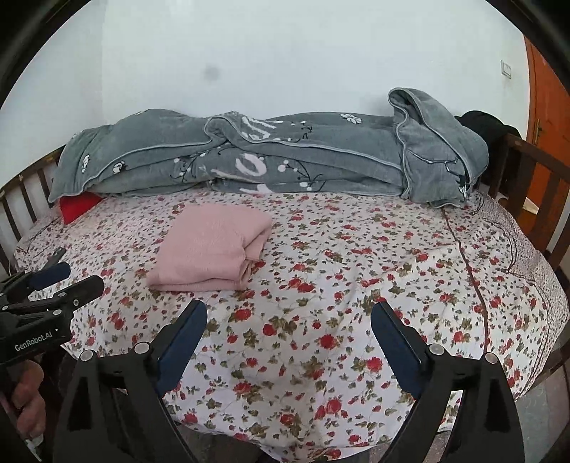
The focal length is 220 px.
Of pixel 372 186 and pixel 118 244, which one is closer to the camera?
pixel 118 244

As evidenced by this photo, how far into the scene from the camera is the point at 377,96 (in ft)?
2.306

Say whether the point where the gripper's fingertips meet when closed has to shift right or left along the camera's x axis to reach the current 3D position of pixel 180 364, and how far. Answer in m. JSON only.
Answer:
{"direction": "left", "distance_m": 0.049}

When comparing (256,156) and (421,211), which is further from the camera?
(256,156)

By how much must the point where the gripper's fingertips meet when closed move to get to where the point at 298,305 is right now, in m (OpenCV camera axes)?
(0.012, 0.050, 0.168)

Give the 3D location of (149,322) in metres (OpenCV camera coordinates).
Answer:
(-0.218, 0.124, 0.276)

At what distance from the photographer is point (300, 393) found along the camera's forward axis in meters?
0.220

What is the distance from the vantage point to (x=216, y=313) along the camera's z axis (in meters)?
0.293

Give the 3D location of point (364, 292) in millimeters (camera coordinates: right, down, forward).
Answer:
(104, 69, 289)

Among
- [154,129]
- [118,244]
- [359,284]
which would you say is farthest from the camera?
[154,129]

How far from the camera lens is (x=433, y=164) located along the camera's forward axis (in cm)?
48.7

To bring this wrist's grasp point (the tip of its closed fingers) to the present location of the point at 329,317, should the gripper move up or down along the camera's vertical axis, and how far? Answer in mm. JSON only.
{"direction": "down", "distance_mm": 61}

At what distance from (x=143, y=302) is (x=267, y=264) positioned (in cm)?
23.2

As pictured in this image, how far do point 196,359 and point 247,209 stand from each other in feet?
1.011

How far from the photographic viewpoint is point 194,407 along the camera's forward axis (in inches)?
8.28

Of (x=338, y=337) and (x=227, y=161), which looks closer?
(x=338, y=337)

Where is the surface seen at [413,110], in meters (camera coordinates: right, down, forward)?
(0.391, -0.421, 0.523)

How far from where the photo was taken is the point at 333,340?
256 mm

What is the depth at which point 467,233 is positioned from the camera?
447 millimetres

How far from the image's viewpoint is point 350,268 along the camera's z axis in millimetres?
354

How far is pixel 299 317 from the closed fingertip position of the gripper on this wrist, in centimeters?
16.6

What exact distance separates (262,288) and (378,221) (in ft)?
1.058

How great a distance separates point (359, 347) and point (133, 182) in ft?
2.757

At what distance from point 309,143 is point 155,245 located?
0.486 m

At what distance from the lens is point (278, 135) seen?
63.0 centimetres

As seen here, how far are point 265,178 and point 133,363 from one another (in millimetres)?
607

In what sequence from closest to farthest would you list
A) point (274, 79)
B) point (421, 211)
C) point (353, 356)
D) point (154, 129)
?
1. point (353, 356)
2. point (421, 211)
3. point (154, 129)
4. point (274, 79)
